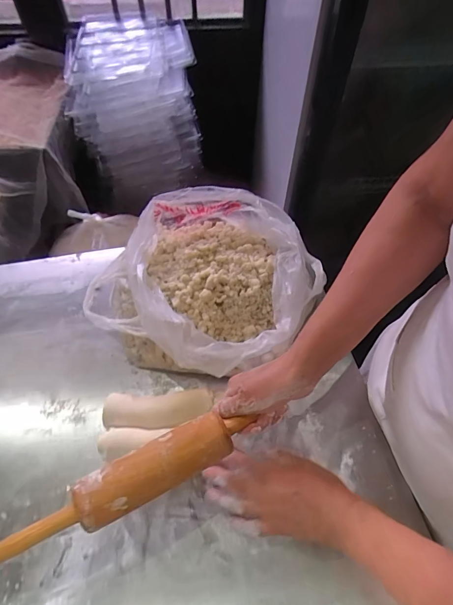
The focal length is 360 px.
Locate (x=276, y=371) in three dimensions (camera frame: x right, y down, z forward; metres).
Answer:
(0.057, 0.079, 0.405)

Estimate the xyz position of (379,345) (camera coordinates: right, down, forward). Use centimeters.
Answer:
(22.2, 6.2, 51.5)

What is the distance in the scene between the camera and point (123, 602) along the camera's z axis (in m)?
0.41

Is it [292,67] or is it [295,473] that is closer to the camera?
[295,473]

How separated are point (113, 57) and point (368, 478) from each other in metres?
1.00

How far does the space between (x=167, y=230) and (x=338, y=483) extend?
0.50m

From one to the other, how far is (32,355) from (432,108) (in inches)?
36.84

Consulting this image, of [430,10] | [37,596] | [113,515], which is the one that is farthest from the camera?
[430,10]

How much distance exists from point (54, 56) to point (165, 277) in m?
0.84

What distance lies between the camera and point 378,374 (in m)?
0.48

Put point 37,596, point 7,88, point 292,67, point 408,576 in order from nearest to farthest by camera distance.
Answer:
point 408,576 → point 37,596 → point 7,88 → point 292,67

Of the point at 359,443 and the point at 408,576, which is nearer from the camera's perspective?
the point at 408,576

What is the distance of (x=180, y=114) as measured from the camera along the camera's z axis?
92.2cm

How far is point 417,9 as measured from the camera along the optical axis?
0.55m

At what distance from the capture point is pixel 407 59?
631mm

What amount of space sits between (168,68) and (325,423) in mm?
827

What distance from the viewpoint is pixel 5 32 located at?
0.95 m

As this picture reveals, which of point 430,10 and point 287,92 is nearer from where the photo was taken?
point 430,10

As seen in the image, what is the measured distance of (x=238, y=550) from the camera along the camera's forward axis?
1.444ft

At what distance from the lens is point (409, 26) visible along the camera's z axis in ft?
1.86

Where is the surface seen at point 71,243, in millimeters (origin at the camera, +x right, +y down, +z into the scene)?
(-370, -142, 851)

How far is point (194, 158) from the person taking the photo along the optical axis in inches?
39.83

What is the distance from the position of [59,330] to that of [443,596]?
0.59m
